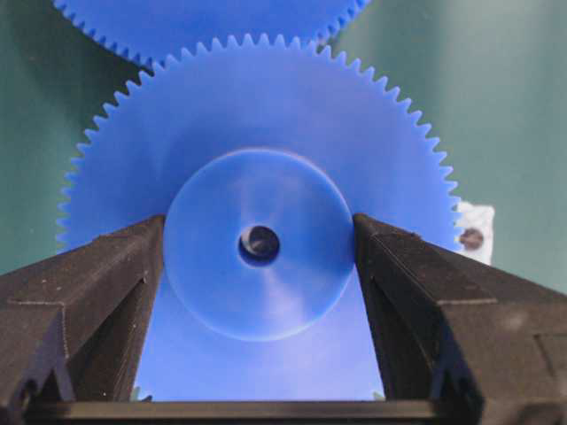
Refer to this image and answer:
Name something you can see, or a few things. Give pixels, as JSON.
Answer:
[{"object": "small gear", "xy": [257, 186]}]

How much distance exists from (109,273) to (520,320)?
82mm

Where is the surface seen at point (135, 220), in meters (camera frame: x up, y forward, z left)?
(-0.003, 0.163, 0.040)

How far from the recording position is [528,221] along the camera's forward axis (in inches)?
9.70

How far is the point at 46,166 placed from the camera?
246mm

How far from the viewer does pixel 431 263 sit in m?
0.117

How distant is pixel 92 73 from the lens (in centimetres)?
23.7

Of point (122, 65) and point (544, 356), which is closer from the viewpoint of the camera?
point (544, 356)

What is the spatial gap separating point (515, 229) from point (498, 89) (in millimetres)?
62

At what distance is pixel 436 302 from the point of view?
0.328 feet

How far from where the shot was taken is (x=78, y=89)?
0.238 meters

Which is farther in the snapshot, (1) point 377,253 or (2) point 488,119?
(2) point 488,119

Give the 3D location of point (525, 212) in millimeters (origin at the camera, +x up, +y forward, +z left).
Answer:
(-2, 246, -110)

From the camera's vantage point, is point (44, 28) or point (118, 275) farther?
point (44, 28)

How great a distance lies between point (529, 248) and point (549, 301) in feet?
0.544

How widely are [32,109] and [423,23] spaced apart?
0.168 m

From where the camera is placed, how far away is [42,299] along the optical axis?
101 mm

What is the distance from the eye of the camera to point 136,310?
0.146m
